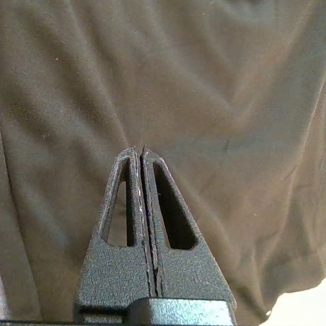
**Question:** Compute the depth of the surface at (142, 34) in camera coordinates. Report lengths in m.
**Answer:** 0.152m.

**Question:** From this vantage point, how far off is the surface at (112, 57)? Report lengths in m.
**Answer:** 0.145m.

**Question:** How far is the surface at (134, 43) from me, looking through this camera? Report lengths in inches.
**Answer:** 5.9in.

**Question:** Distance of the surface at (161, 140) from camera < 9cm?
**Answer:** No.

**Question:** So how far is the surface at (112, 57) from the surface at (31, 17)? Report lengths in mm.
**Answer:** 42mm.

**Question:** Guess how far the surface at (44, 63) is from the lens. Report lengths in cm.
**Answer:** 12.2cm.

